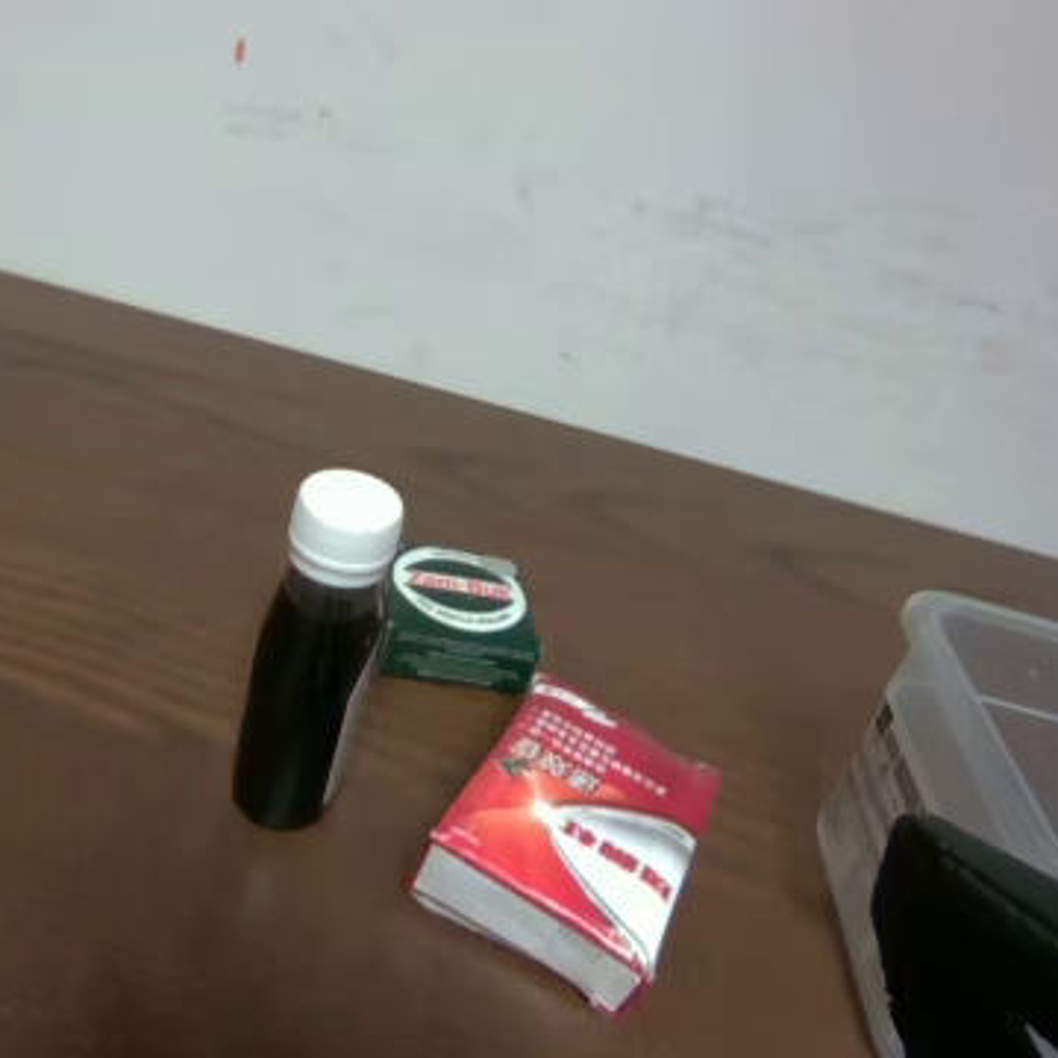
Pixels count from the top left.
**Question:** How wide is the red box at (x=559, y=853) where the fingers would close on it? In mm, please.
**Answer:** I'd say 65 mm.

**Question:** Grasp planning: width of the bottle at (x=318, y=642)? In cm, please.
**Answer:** About 3.6 cm.

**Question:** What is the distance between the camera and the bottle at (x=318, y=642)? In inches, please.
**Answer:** The camera is 10.4 in from the bottle at (x=318, y=642).

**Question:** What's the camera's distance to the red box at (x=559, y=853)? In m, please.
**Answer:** Depth: 0.273 m.

